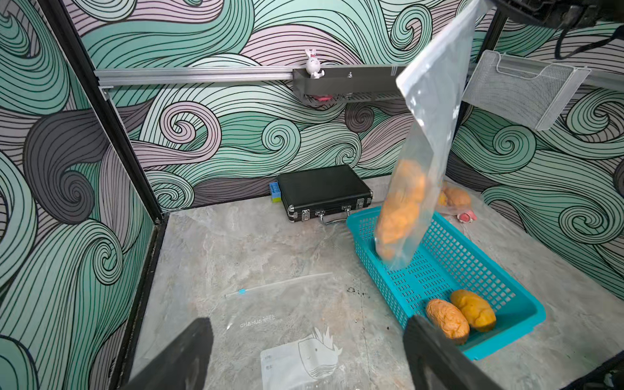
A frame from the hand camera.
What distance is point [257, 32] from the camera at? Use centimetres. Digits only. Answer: 57.9
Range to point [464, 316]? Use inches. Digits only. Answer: 18.3
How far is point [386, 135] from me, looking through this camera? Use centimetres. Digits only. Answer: 88.6
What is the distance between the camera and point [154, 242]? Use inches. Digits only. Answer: 27.1
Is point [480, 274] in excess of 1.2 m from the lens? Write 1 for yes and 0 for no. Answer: 0
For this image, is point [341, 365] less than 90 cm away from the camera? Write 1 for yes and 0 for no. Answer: 1
